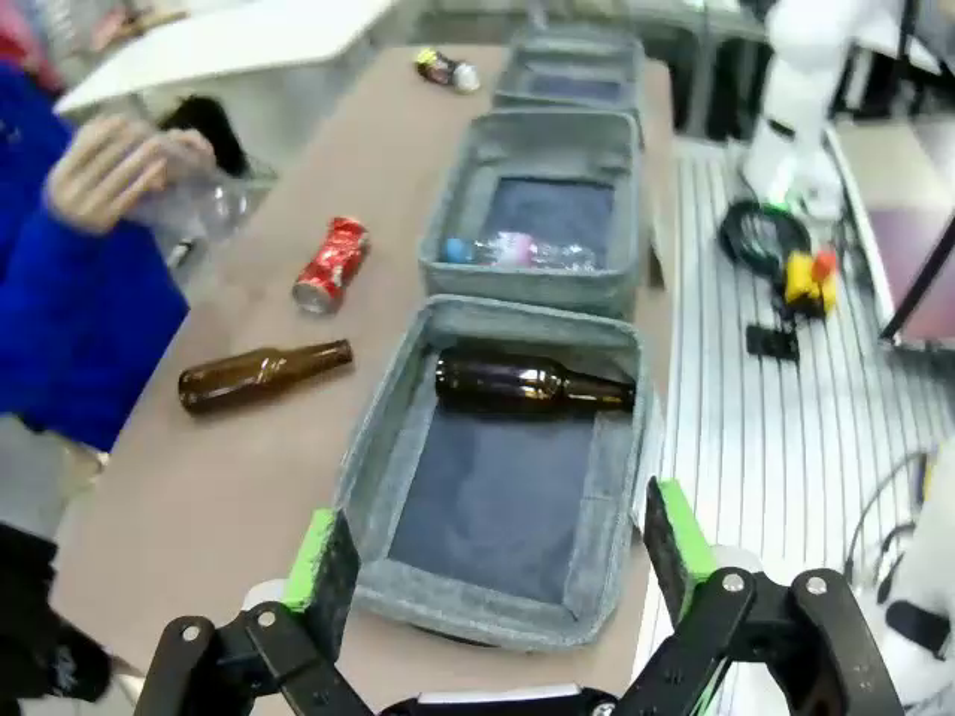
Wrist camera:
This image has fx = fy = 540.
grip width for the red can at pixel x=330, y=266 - 5.5 cm
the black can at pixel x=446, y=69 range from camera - 86.6 cm
